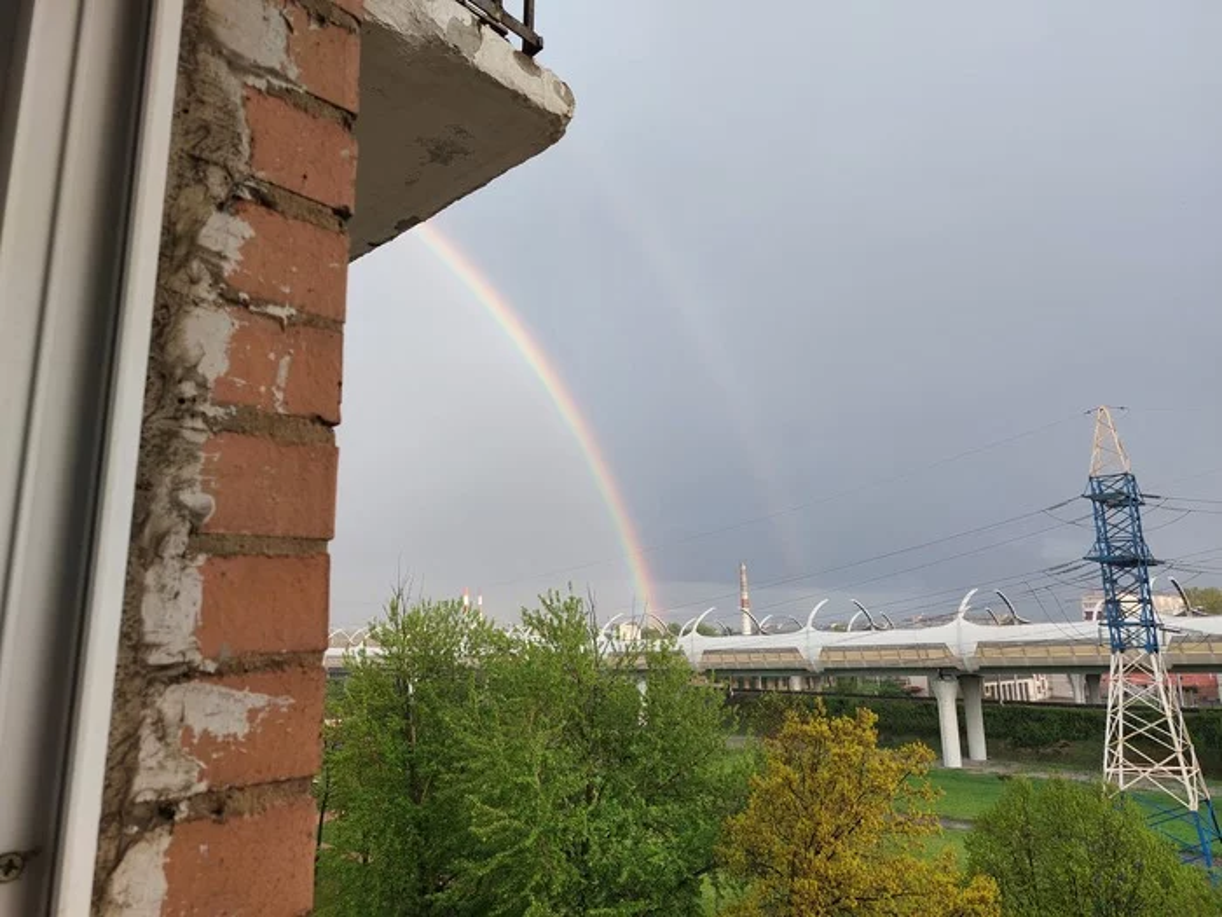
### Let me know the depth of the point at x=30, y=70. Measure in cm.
64.0 cm

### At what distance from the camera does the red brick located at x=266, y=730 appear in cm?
64.7 cm

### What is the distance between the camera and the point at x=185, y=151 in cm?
65.2 cm

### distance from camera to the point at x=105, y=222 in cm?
64.1 cm

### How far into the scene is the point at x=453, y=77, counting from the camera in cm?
71.9 cm

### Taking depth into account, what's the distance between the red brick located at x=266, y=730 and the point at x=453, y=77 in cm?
48.6 cm

